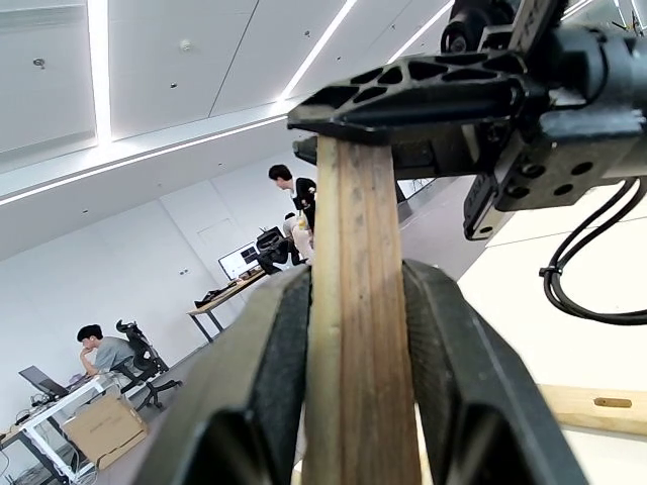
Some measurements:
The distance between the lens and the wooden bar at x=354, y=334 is 79 mm.
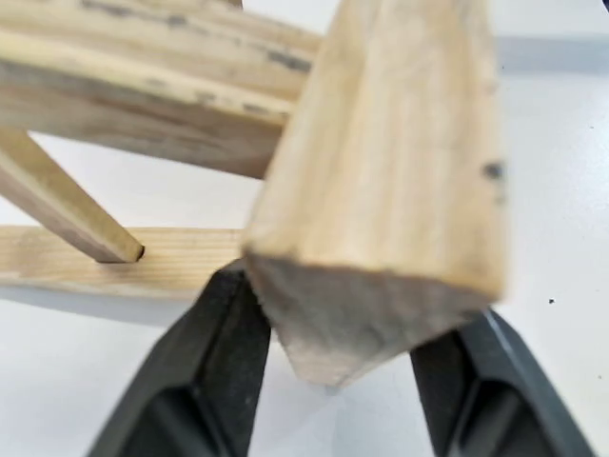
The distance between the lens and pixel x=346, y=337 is 71 mm.
